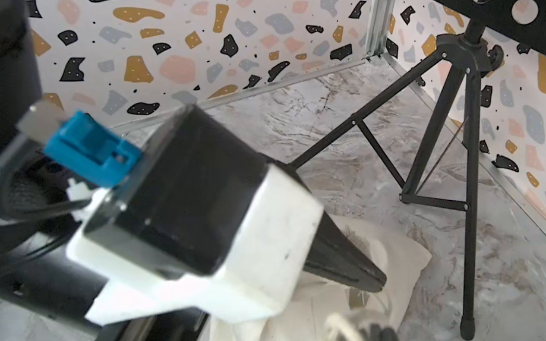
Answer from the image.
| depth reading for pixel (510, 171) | 0.636m |
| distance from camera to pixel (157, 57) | 0.707m |
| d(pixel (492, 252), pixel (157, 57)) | 0.603m |
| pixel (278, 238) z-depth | 0.099m |
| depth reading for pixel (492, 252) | 0.542m |
